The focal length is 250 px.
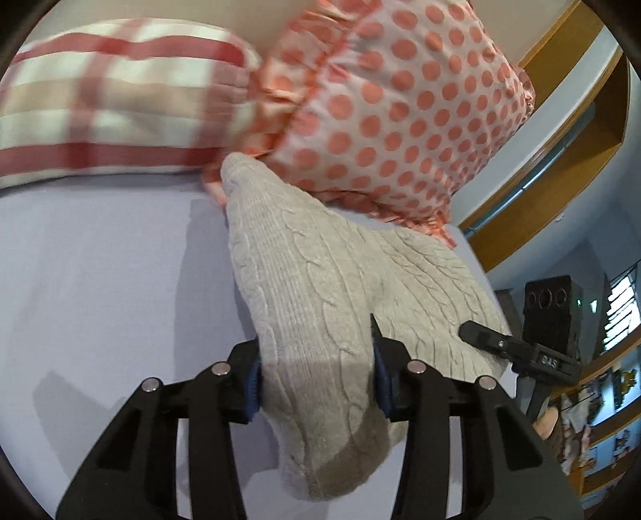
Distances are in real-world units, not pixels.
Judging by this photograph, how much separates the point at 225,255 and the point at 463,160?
15.68 inches

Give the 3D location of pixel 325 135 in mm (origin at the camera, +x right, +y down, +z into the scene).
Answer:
(7, -135, 238)

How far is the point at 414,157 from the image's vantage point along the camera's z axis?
30.4 cm

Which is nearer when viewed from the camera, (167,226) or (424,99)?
(167,226)

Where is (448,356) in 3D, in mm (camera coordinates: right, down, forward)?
(89, 65, 144)

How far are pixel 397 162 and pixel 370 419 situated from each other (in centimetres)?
30.3

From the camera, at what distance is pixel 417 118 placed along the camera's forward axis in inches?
10.07

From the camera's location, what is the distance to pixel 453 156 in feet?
1.084

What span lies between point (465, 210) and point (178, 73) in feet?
2.733

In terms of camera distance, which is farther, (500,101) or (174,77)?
(500,101)

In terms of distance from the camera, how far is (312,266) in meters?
0.110

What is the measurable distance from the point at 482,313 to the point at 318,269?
6.60 inches

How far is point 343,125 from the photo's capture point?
235 millimetres

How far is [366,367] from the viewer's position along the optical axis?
0.302 feet

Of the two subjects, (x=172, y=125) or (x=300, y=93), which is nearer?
(x=172, y=125)

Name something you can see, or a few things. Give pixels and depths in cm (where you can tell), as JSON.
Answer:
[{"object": "beige cable-knit sweater", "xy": [341, 288]}, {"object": "pale lilac bed sheet", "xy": [100, 260]}, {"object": "orange polka-dot pillow", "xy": [401, 100], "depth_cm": 23.1}, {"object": "black speaker", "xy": [553, 312]}, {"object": "red-and-white check pillow", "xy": [112, 100]}]

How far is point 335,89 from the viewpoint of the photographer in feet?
0.699

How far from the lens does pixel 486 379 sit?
0.067 metres
